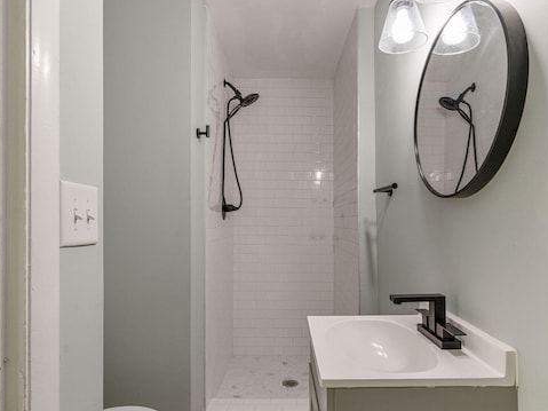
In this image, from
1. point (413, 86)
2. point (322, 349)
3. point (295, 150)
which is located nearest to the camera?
point (322, 349)

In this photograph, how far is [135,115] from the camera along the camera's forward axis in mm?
1711

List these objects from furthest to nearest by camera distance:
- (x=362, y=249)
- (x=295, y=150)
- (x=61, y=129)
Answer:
(x=295, y=150) → (x=362, y=249) → (x=61, y=129)

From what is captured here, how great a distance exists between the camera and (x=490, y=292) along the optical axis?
83 centimetres

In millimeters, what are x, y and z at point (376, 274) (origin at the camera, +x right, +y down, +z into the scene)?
(543, 360, 1847)

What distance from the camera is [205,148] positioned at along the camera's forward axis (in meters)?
1.97

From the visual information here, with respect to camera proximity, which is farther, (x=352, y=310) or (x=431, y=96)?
(x=352, y=310)

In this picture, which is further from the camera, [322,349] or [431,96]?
[431,96]

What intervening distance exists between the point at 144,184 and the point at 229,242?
1.11m

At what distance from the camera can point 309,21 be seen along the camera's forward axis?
212 cm

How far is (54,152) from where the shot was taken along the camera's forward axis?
60 cm

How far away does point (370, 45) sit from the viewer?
1965 mm

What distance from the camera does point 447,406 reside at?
2.36 ft

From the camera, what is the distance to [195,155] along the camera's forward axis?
1.76 m

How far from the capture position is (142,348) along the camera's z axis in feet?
5.53

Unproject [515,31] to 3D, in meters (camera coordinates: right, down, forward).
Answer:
(0.50, -0.36, 0.73)

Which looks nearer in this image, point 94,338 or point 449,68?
point 94,338

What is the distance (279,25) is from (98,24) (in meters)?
1.58

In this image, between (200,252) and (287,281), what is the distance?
1180mm

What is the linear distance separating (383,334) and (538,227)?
1.94 feet

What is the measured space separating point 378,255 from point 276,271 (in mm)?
1190

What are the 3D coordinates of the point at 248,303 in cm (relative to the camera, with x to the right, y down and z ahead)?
(-19, 78, 286)

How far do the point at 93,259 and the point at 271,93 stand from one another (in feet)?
7.96
